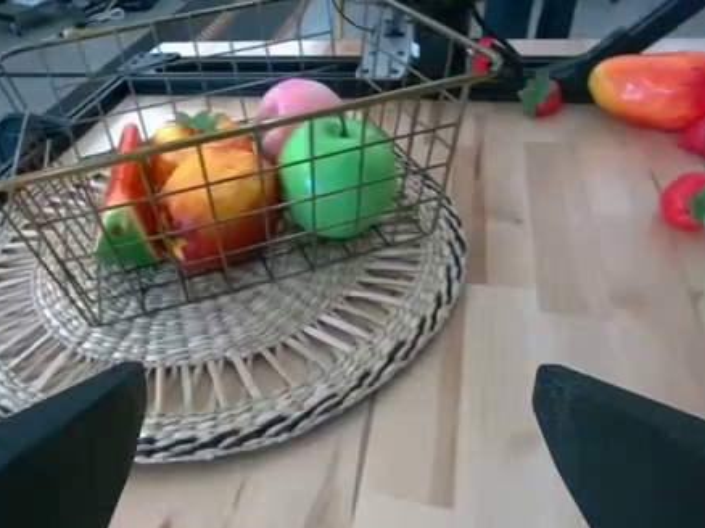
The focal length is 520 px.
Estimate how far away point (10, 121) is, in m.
0.529
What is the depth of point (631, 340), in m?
0.299
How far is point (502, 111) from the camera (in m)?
0.514
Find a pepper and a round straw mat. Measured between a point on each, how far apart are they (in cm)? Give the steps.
Pepper: pixel (662, 84), depth: about 43.1 cm
Round straw mat: pixel (258, 387), depth: about 29.8 cm
Difference in the image plane: about 40.0 cm
Depth difference = 43.1 - 29.8 = 13.3 cm
Straight-line distance = sqrt(difference in the image plane^2 + depth difference^2) = sqrt(40.0^2 + 13.3^2) = 42.2 cm
